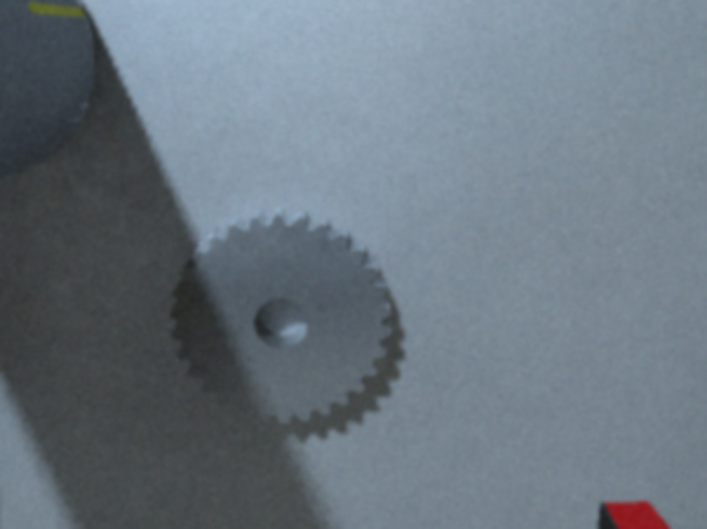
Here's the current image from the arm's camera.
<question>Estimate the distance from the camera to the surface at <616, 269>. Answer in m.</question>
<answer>0.184 m</answer>
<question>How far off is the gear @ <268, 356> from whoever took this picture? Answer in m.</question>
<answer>0.179 m</answer>
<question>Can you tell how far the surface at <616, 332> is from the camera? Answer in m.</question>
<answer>0.188 m</answer>
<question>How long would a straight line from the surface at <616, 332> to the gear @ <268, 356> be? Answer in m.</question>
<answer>0.084 m</answer>
